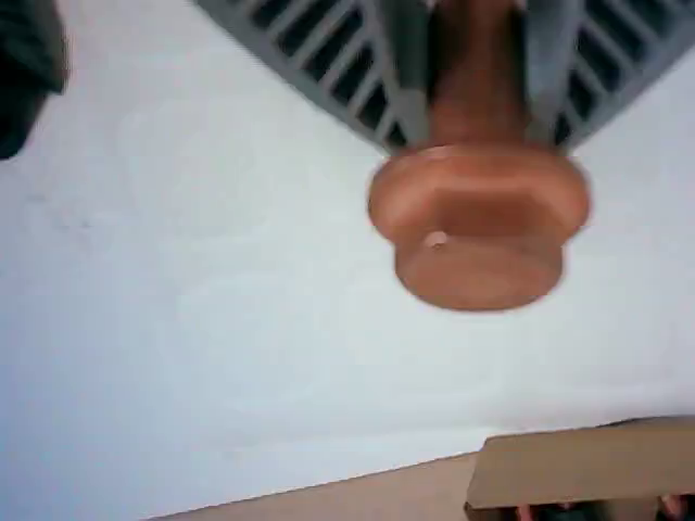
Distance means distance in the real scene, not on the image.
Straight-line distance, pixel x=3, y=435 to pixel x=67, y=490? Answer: Around 2.0 inches.
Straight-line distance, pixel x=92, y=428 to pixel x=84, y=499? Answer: Around 1.5 inches.
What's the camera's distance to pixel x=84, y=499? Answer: Around 10.9 inches.
